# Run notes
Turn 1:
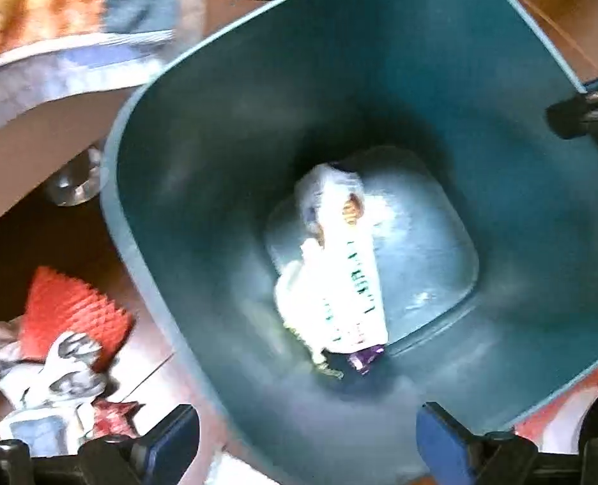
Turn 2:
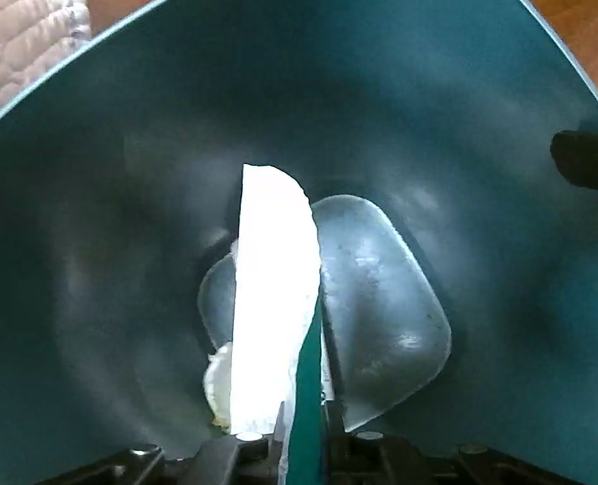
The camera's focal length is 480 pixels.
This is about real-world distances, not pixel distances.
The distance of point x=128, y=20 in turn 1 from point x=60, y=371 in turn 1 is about 26.6 cm.
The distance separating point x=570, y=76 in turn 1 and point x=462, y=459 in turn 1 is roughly 16.6 cm.
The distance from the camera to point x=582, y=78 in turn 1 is 71.7 cm.
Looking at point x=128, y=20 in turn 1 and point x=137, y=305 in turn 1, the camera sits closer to point x=128, y=20 in turn 1.
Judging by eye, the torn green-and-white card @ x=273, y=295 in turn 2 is 13.3 cm from the camera.
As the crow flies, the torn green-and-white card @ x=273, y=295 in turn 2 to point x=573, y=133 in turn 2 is 9.5 cm.
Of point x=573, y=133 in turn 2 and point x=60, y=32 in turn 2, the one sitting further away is point x=60, y=32 in turn 2.
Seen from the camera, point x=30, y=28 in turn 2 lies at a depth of 14.7 cm.
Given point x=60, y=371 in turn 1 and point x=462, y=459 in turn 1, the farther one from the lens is point x=60, y=371 in turn 1.
